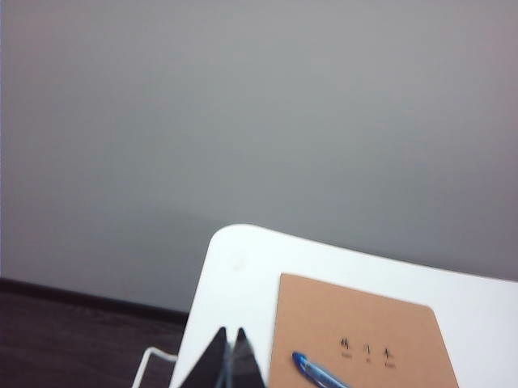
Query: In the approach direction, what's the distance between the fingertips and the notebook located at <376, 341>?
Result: Still 19.0 cm.
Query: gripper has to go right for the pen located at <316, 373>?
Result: Yes
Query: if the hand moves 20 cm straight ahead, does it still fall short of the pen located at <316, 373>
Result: No
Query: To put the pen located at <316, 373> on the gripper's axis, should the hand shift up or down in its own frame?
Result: For pointing at the pen located at <316, 373>, the required vertical shift in the end effector's frame is down.
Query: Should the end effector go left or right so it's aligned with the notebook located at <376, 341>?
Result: My answer: right.
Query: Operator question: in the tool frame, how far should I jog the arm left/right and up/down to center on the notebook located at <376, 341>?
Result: You'd move 11.9 cm to the right and 23.0 cm down.
